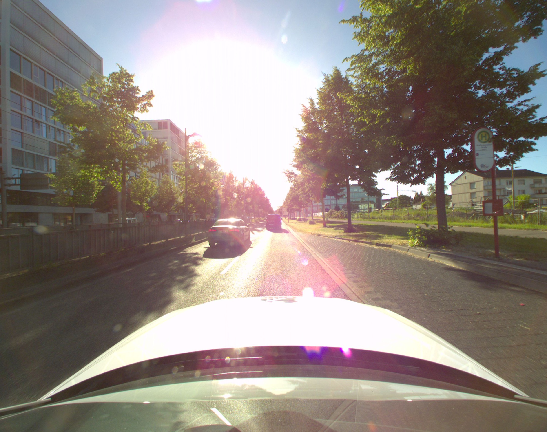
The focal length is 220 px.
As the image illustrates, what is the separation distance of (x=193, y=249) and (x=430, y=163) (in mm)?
10955

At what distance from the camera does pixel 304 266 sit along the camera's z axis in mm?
6683

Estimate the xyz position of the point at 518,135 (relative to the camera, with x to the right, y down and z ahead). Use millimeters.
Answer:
(6539, -2118, 5714)

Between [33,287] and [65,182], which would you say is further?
[65,182]

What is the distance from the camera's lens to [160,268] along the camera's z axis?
675 centimetres

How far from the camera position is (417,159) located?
9.47 m

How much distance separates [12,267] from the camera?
4348 millimetres

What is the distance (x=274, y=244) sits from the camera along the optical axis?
12147mm

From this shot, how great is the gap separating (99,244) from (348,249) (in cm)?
862

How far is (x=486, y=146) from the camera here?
18.9 feet

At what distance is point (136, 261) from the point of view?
7196 mm

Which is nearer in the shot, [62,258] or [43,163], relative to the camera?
[62,258]

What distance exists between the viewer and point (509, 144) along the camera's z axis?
6.11 m

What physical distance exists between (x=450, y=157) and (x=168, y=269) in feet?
32.3

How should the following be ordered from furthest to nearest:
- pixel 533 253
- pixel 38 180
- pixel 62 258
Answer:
pixel 38 180
pixel 533 253
pixel 62 258

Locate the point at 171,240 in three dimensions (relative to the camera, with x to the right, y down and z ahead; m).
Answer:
(-5.12, 1.21, 11.00)

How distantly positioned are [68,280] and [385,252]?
917 centimetres

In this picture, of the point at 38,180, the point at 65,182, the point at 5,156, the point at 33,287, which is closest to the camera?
the point at 33,287

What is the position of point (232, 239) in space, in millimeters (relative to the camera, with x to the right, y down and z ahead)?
(-1869, 1036, 9964)

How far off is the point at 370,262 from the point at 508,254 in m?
3.66

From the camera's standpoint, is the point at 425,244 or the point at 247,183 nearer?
the point at 425,244

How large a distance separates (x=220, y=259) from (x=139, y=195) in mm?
24566

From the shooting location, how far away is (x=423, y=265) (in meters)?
5.88
